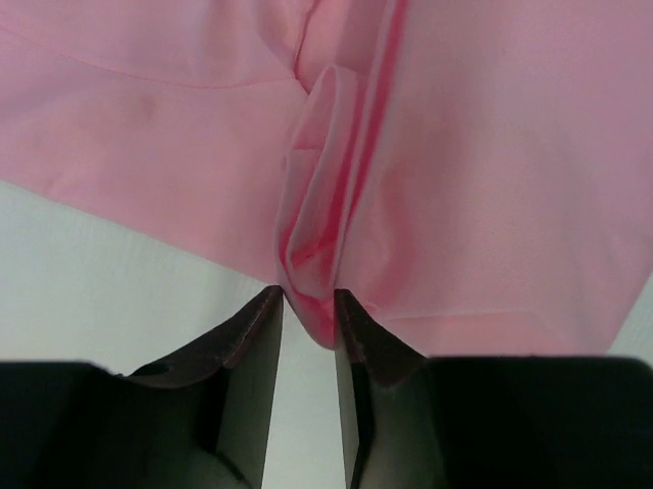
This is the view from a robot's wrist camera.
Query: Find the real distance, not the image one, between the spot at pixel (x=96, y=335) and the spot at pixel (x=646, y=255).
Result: 29.4 centimetres.
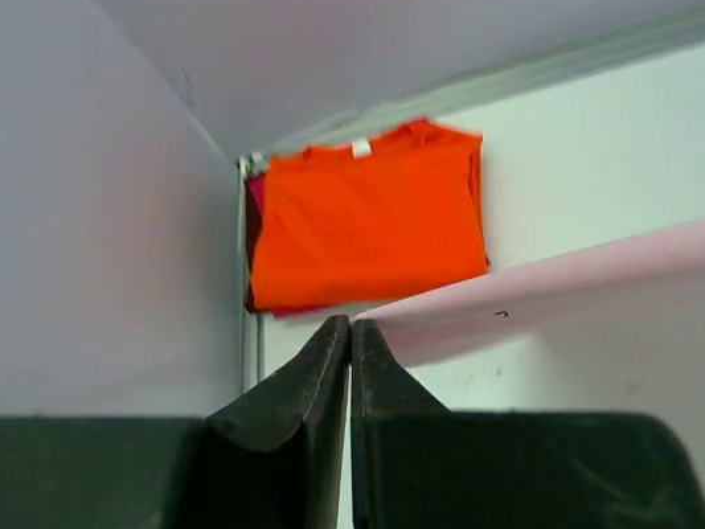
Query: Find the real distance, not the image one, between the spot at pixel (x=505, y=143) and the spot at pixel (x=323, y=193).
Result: 25.1 centimetres.
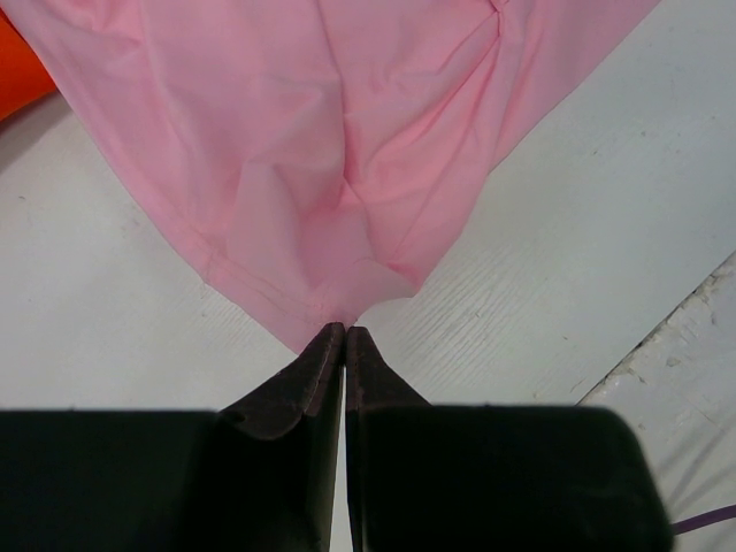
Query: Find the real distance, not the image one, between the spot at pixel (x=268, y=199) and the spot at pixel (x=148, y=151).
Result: 9.7 centimetres.
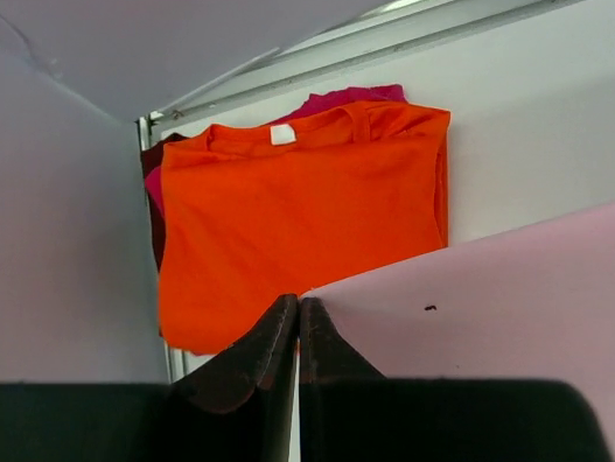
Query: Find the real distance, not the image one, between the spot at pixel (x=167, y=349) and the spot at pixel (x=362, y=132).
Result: 33.9 centimetres.
